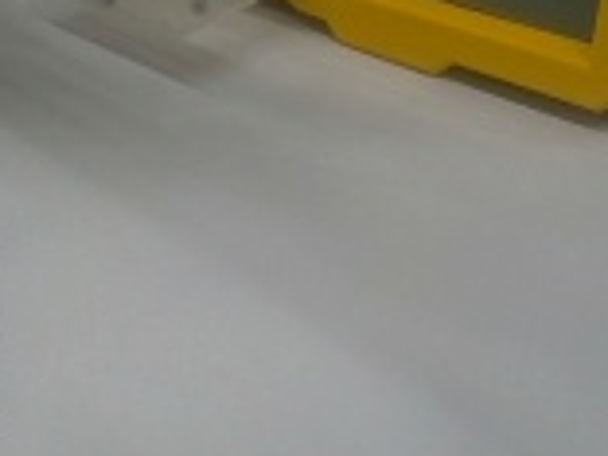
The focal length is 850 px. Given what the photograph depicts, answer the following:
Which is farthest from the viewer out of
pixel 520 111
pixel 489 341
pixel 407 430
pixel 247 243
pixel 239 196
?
pixel 520 111

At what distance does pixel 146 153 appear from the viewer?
0.966 ft

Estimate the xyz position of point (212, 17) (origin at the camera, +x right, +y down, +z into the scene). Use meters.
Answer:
(-0.035, -0.080, 0.319)

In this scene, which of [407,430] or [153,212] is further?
[153,212]

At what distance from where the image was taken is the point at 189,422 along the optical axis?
0.650 feet

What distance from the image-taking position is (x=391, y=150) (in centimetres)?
29.2

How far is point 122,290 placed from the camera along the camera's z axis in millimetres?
236

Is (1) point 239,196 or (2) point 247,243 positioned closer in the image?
(2) point 247,243

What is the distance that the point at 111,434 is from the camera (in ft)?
0.641

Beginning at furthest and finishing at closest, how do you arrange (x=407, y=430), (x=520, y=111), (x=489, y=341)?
(x=520, y=111) > (x=489, y=341) > (x=407, y=430)

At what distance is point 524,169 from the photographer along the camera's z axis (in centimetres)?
28.1

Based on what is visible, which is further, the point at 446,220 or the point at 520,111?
the point at 520,111

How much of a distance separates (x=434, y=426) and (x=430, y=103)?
153 millimetres

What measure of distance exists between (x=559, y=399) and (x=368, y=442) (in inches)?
1.83

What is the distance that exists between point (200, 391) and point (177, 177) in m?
0.097

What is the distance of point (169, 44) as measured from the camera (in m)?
0.366

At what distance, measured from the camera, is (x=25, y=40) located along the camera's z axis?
374mm

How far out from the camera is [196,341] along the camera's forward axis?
0.220 m

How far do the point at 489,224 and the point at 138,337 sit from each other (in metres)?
0.109

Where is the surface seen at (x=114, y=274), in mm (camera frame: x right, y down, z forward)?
(-55, 13, 242)

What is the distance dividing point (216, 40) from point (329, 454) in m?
0.225

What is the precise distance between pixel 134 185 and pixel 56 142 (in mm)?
44

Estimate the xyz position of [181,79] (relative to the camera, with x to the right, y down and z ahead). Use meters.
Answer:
(-0.050, -0.060, 0.339)
